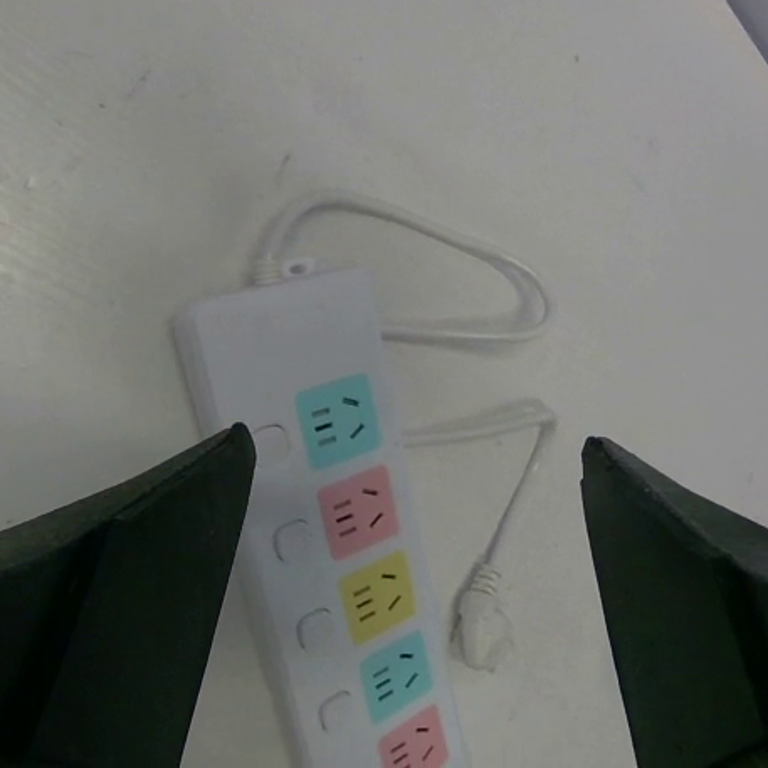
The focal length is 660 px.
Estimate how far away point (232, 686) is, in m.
0.29
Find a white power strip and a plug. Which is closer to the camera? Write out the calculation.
White power strip: at (281, 357), depth ≈ 25.9 cm
Plug: at (483, 625), depth ≈ 34.6 cm
Depths: 25.9 < 34.6
Closer: white power strip
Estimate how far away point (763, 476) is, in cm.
54.1
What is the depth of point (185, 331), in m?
0.25
